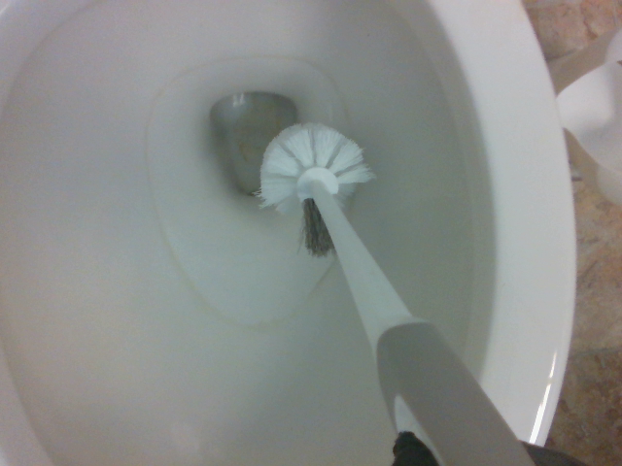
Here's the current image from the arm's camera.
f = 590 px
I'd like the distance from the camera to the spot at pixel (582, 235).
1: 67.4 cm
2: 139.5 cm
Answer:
1
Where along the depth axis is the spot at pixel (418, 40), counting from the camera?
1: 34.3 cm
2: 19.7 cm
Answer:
1
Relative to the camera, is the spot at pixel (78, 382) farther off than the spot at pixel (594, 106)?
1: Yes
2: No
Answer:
2
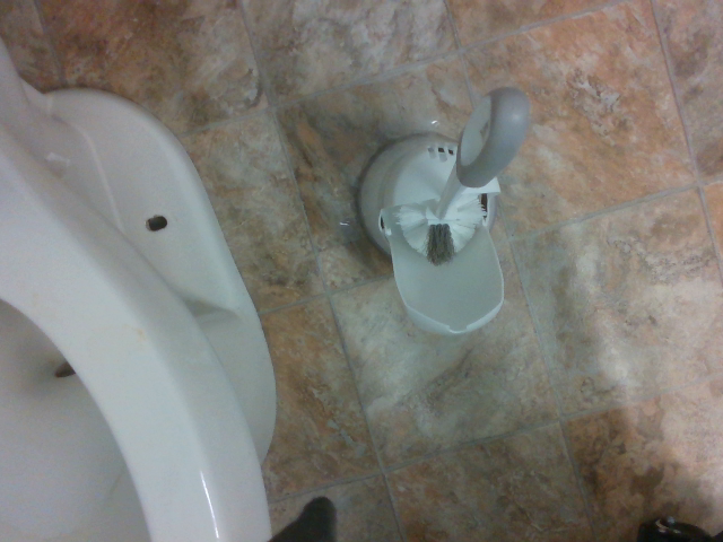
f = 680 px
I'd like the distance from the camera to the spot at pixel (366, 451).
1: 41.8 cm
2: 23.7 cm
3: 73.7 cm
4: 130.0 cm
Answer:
3
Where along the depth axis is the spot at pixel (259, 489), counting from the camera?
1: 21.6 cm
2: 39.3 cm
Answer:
2
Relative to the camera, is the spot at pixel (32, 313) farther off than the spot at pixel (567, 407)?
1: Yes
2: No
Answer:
2
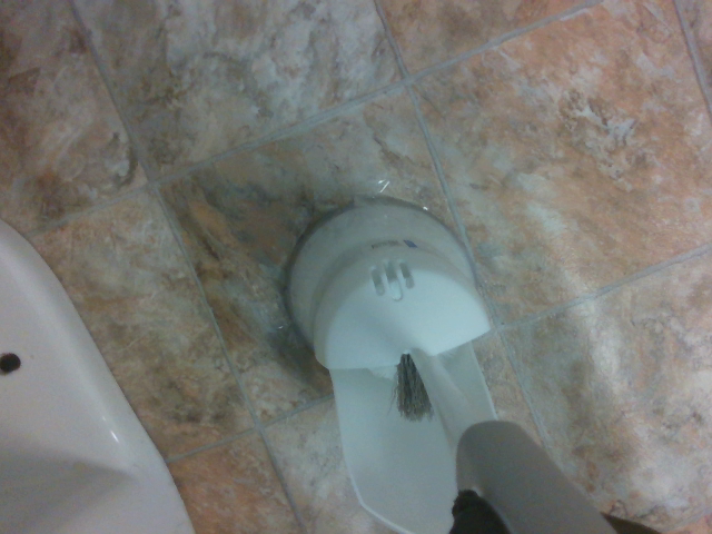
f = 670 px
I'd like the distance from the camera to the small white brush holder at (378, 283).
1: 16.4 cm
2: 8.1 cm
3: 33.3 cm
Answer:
3
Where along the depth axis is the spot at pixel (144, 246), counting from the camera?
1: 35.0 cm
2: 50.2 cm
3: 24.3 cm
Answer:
2
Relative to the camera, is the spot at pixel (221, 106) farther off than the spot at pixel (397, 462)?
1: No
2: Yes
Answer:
2
